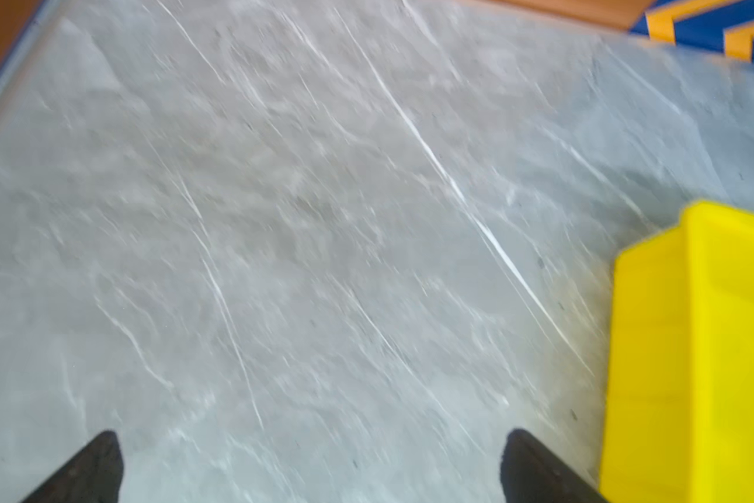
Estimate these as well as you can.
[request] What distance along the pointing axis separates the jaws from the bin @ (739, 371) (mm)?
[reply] About 148mm.
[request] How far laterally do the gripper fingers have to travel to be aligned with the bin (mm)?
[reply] 304mm to the right.
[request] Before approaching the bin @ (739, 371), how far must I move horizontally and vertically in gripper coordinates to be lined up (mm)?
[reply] 304mm to the right; 126mm down.
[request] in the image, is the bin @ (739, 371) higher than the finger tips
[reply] Yes.
